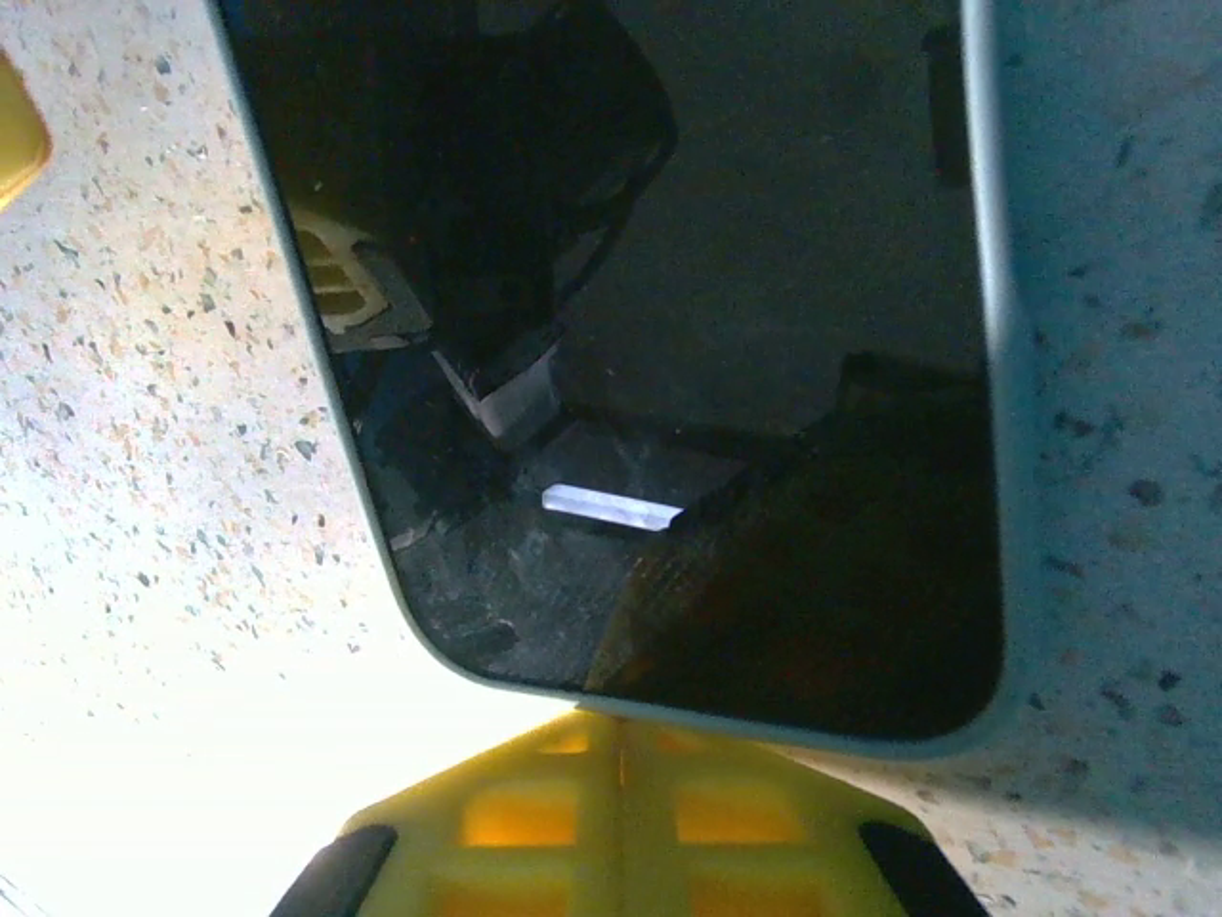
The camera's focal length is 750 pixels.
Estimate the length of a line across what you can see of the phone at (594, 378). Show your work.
Actual size ≈ 7.0 cm
Edges: (333, 378), (1026, 378)
Apparent size = 1026 − 333 = 693 px
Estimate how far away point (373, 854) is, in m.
0.060
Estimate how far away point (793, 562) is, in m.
0.067
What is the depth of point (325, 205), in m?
0.078
